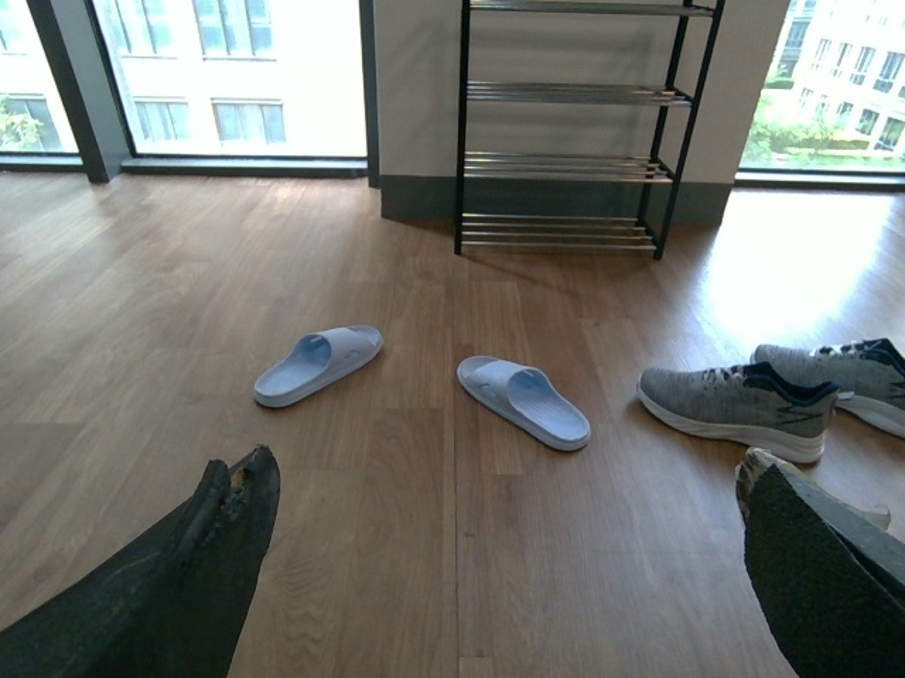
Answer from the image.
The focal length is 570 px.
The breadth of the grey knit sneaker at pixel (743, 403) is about 11 centimeters.
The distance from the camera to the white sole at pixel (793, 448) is 79 centimeters.
